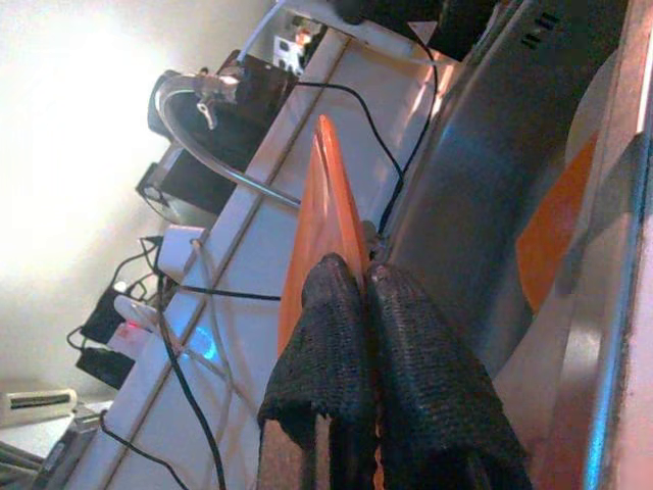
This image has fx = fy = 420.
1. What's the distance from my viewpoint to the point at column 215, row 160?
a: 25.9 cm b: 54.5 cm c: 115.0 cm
b
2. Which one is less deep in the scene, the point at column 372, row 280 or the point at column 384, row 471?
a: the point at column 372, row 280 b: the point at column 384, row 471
b
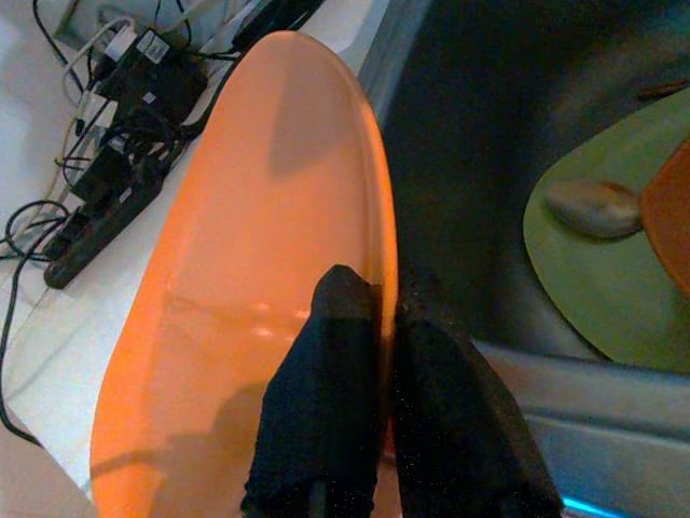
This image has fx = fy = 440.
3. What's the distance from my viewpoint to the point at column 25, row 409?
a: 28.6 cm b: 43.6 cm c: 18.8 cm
b
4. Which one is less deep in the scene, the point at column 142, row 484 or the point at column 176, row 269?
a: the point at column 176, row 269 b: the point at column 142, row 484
b
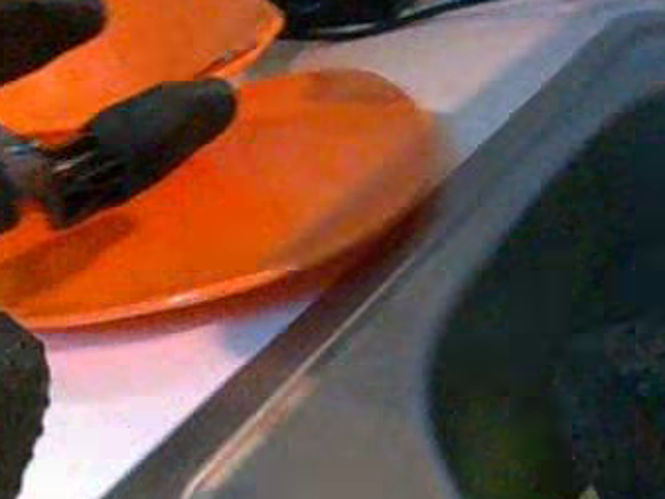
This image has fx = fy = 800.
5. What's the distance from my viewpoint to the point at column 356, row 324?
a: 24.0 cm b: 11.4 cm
a
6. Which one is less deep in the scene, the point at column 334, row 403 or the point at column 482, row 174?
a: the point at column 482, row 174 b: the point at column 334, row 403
b
